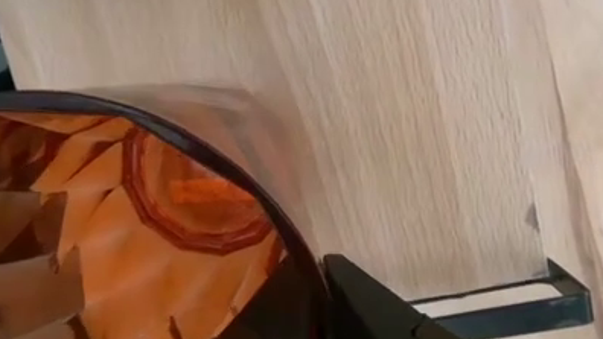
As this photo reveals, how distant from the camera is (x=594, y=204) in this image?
0.332 meters

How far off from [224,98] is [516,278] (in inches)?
5.34

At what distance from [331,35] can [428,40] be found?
3.6 cm

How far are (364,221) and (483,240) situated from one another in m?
0.047

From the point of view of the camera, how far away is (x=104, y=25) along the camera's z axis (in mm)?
192

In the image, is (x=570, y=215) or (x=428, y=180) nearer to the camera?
(x=428, y=180)

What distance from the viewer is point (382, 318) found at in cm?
7.5

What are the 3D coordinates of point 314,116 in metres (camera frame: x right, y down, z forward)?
(0.005, -0.020, 0.192)

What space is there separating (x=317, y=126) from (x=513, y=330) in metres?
0.101

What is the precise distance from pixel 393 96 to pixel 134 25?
10.4 cm

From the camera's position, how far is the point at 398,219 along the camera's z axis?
0.644 feet

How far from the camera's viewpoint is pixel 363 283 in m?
0.089

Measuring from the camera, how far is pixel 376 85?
0.189 m

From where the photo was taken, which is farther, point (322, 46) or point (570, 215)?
point (570, 215)

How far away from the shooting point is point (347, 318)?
0.273 ft

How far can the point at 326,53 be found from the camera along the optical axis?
0.619ft

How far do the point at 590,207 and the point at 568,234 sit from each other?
0.022 meters

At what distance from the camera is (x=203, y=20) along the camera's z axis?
0.190 m

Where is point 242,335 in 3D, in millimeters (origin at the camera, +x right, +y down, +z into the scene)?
(-8, 23, 67)

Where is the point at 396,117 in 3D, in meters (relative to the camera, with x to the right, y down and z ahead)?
(0.036, -0.019, 0.190)

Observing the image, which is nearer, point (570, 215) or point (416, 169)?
point (416, 169)
